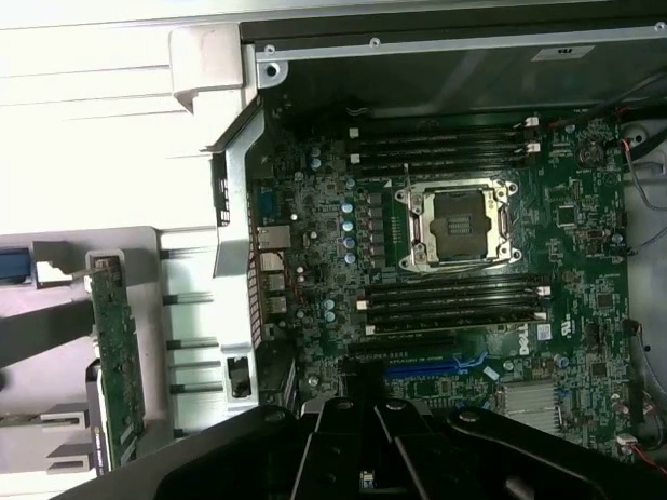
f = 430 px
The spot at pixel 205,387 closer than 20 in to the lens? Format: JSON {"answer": true}
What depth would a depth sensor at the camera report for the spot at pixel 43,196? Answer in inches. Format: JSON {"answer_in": 14.4}
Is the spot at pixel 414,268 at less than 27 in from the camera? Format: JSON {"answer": true}
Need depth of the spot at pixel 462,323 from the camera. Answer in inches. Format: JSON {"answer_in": 13.4}
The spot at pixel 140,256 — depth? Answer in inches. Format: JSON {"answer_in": 13.9}
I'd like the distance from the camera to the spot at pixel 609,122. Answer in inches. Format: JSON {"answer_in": 13.8}
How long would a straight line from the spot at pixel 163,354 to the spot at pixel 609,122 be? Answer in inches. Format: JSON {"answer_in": 16.8}
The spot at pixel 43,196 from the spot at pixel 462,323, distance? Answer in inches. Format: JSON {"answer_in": 14.6}
